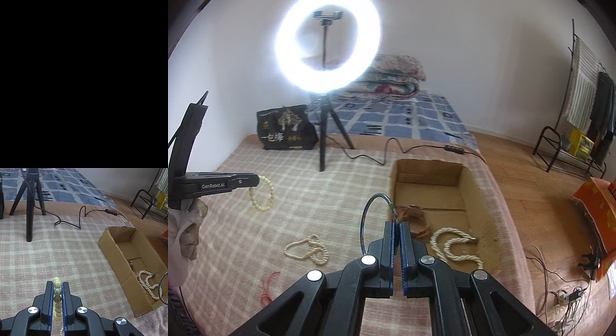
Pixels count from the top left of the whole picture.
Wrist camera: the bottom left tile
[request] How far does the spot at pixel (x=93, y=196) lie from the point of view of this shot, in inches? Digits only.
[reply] 28.3
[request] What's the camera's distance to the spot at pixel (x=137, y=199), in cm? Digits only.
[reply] 202.1
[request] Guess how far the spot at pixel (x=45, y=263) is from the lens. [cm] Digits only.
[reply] 28.1
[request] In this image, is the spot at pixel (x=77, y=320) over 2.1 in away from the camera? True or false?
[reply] true
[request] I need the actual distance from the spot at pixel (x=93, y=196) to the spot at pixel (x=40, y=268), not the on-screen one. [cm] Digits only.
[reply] 60.8
